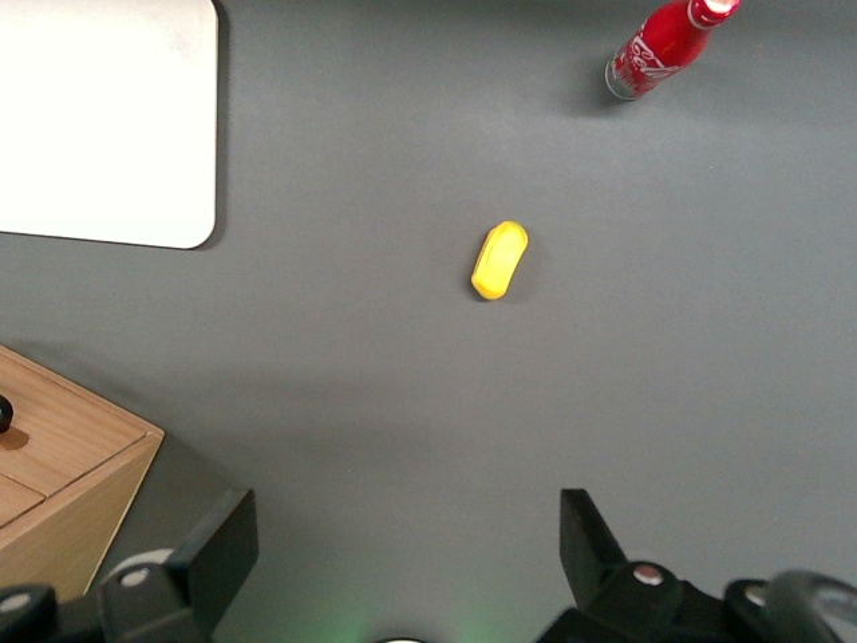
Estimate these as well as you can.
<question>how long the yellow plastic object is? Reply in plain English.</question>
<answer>Measured along its longest side, the yellow plastic object is about 8.0 centimetres.</answer>
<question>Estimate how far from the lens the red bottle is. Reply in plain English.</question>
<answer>From the viewpoint of this photo, the red bottle is 38.7 centimetres away.</answer>
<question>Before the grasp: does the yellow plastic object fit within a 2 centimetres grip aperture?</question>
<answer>nope</answer>
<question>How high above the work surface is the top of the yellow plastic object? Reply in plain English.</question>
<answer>The top of the yellow plastic object is 4.1 centimetres above the work surface.</answer>
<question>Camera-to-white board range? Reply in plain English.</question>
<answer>By my estimate, the white board is 53.8 centimetres from the camera.</answer>
